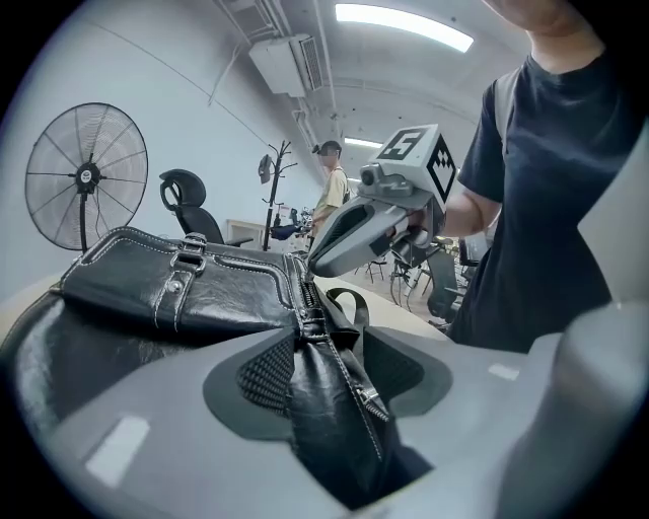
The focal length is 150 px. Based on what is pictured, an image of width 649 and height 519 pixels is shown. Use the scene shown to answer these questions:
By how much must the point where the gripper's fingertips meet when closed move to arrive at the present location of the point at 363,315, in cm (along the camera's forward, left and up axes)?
(19.6, -7.2, -7.5)

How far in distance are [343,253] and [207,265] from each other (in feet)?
0.391

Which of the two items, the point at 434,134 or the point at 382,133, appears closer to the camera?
the point at 434,134

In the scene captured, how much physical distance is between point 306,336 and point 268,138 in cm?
316.3

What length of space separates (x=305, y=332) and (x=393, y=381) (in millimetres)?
69

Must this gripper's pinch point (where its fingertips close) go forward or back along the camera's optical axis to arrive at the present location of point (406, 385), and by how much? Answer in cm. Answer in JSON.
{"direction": "back", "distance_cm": 5.8}

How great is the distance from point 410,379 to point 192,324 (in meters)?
0.120

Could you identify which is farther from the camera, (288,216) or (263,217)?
(288,216)

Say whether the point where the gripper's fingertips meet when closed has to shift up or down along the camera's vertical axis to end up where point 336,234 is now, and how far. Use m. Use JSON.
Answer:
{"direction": "up", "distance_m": 0.076}

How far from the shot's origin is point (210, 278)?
10.1cm

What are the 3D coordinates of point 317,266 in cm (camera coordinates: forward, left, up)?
(13.8, 0.7, -1.0)

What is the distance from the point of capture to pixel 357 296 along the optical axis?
0.335 m

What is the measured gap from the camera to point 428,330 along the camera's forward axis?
0.946 feet

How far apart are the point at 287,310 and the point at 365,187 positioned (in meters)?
0.156

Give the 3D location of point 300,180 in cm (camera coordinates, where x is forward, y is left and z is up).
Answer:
(418.6, 74.4, 218.4)

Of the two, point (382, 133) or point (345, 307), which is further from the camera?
point (382, 133)

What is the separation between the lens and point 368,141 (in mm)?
3000

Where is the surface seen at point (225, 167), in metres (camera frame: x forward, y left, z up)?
(1.598, 1.292, 1.129)

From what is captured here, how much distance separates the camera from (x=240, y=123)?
1.529 metres

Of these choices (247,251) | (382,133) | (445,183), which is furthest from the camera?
(382,133)

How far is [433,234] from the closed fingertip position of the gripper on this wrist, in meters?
0.126

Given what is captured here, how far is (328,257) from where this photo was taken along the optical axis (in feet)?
0.449

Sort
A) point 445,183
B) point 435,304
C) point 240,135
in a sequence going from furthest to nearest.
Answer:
point 240,135 → point 435,304 → point 445,183

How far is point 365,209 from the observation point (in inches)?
6.33

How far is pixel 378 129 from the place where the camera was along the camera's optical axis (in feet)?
8.609

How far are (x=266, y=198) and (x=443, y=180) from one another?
3073 mm

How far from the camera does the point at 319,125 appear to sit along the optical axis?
2.835m
